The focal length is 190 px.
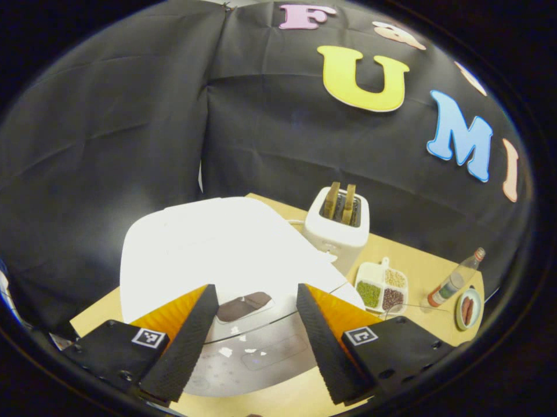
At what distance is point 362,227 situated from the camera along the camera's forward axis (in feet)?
1.29

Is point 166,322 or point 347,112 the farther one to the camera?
point 347,112

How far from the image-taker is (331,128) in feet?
1.90

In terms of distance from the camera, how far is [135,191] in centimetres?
58.5

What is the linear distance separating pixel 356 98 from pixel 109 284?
141.6cm

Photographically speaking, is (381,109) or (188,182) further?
(188,182)

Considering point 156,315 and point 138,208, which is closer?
point 156,315

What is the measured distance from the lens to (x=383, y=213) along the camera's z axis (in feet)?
2.13

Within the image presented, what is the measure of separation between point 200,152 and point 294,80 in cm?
54.5

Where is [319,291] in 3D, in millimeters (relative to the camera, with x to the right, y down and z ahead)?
(37, 78, 139)

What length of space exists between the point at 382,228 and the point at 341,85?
63.1 centimetres

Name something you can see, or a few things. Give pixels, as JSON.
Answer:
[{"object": "release button", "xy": [243, 305]}, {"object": "counter", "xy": [420, 271]}, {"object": "rice cooker", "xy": [230, 260]}]

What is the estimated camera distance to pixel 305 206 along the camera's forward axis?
2.566 ft

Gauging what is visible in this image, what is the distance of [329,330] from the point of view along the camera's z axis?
8.0 cm

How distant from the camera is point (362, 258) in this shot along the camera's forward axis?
1.689ft

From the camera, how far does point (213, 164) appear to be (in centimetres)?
84.9

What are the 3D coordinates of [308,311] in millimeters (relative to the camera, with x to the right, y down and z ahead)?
(25, 83, 113)

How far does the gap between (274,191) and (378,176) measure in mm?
436
